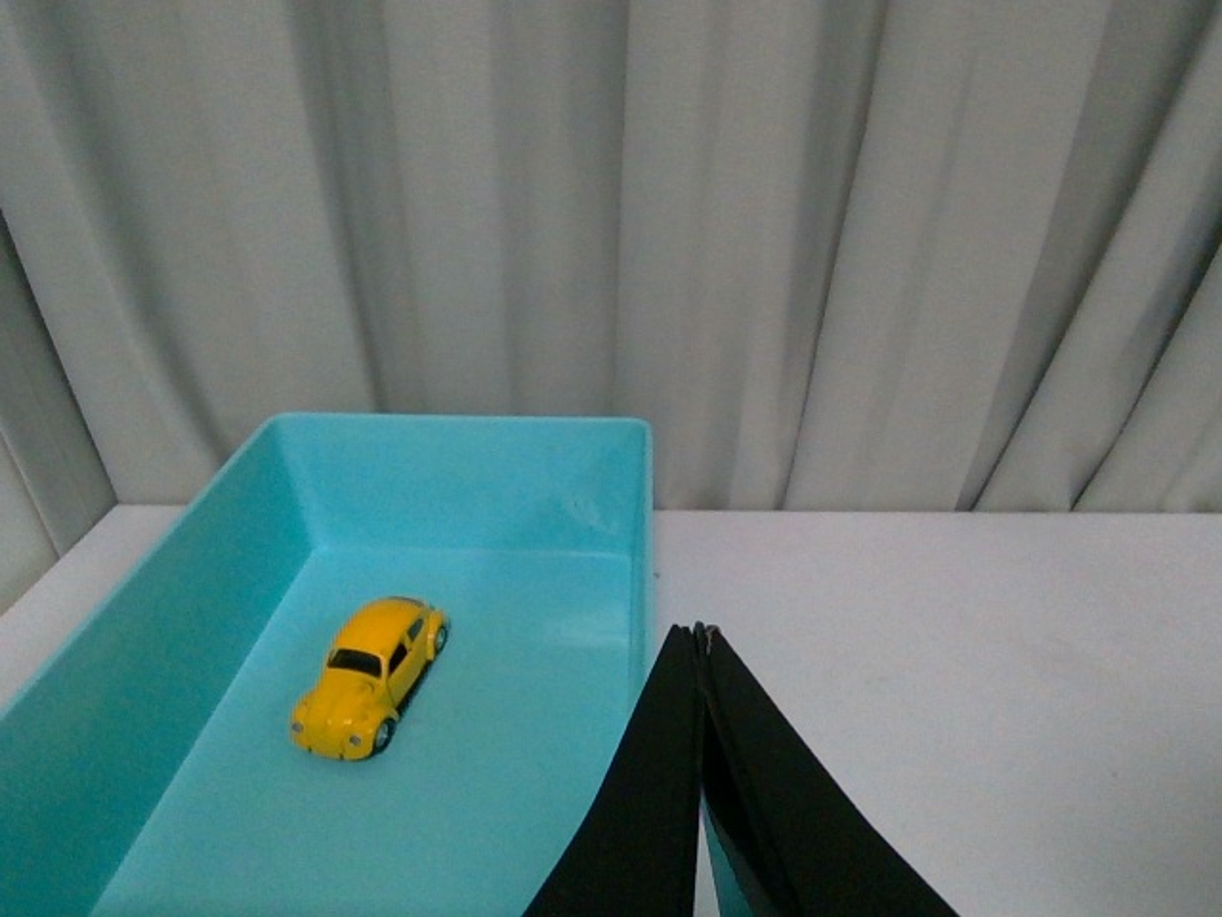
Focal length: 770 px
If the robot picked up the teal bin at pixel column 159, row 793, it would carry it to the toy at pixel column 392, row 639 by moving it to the right in the frame.
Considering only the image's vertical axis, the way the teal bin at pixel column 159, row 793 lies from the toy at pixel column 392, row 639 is down.
